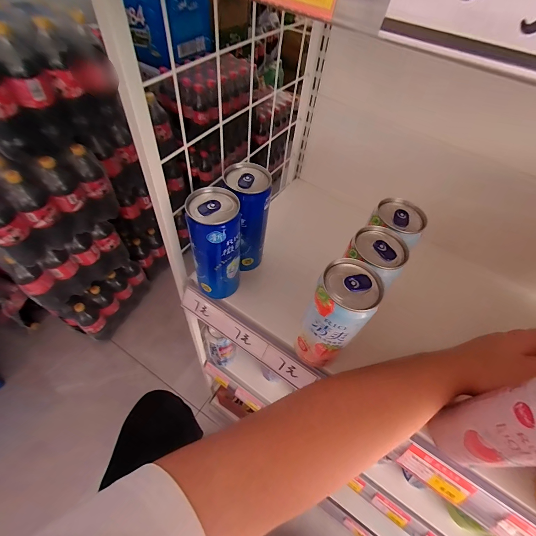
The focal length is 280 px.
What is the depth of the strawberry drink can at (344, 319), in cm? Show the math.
Edge pixels: (363, 262), (313, 367)
True size ≈ 12.0 cm
Size in the image = √((363 − 313)² + (367 − 262)²) = 116 px
Distance = focal length × true size ÷ size in the image = 280 × 12.0 ÷ 116 = 29.0 cm
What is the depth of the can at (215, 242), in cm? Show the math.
Edge pixels: (211, 186), (217, 299)
True size ≈ 13.3 cm
Size in the image = √((217 − 211)² + (299 − 186)²) = 113 px
Distance = focal length × true size ÷ size in the image = 280 × 13.3 ÷ 113 = 33.0 cm
